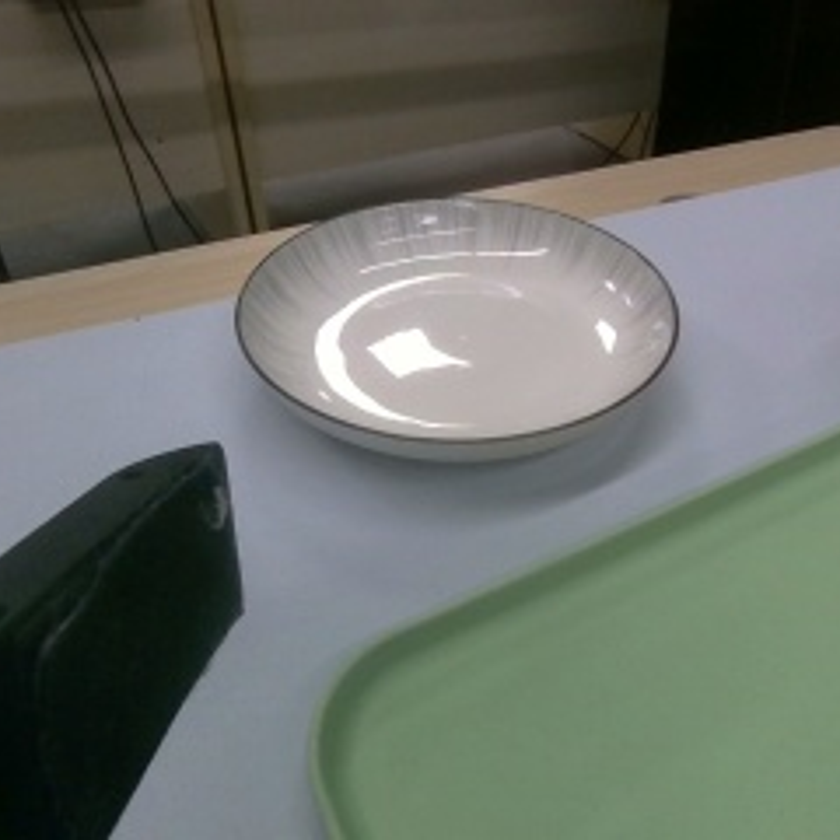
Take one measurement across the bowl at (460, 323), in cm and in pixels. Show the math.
True span ≈ 17.4 cm
Edge pixels: (239, 330), (677, 330)
Apparent span = 677 - 239 = 438 px
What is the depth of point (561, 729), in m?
0.20
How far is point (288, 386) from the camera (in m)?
0.30
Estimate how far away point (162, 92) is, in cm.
125.7
